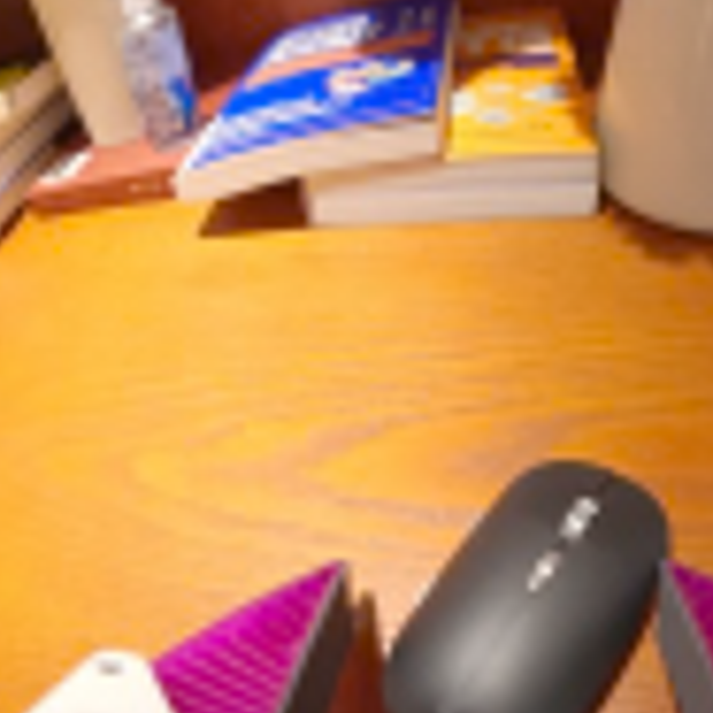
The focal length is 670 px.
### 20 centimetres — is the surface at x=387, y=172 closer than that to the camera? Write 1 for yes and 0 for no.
0

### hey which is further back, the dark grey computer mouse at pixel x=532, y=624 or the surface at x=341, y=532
the surface at x=341, y=532

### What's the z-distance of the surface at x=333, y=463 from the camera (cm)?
25.2 centimetres

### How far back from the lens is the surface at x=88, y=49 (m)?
0.390 metres

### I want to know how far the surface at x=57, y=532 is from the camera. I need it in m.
0.255 metres

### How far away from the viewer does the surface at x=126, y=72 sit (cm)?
40.9 centimetres

